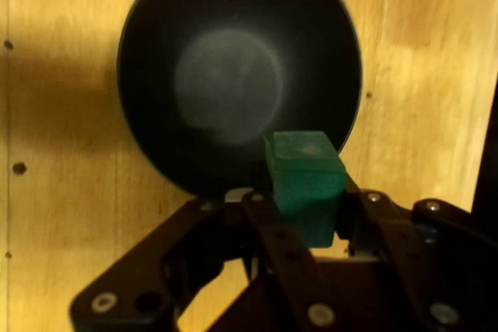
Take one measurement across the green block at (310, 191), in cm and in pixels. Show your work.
True span: about 5.7 cm
Edges: (301, 131), (319, 247)
Apparent span = sqrt((319 - 301)^2 + (247 - 131)^2) = 117 px
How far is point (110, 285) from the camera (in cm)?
8.4
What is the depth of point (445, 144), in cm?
35.4
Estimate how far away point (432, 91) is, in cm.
34.3
